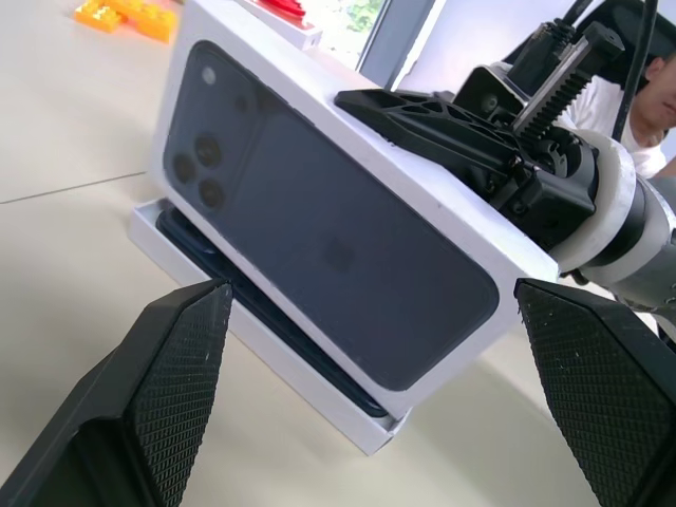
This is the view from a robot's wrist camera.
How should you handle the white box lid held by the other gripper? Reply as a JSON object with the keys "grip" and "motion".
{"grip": "gentle but firm, without crushing the sides", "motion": "lift slowly and keep clear of what is underneath"}

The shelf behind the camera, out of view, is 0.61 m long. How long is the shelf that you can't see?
The shelf is 0.61 m long.

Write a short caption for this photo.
Robot arms opening a boxed smartphone

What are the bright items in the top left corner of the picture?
Yellow-orange plastic pieces

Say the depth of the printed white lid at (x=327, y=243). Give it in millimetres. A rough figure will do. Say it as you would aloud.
One hundred sixty-five millimetres.

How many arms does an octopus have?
An octopus has eight arms.

